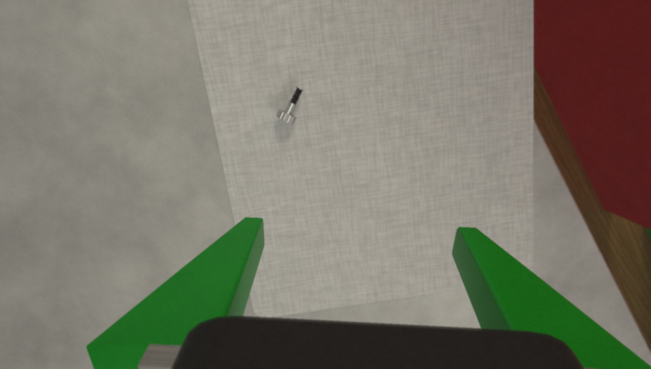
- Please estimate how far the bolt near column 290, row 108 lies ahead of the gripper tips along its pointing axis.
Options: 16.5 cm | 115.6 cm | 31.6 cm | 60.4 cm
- 16.5 cm
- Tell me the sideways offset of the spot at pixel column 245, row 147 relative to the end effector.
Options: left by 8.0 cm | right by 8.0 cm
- left by 8.0 cm
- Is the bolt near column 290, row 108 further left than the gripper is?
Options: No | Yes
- Yes
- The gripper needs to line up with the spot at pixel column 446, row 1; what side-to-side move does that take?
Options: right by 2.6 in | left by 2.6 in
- right by 2.6 in
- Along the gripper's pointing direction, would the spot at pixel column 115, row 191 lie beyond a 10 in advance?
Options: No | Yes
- No
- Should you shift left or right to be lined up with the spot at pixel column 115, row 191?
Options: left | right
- left
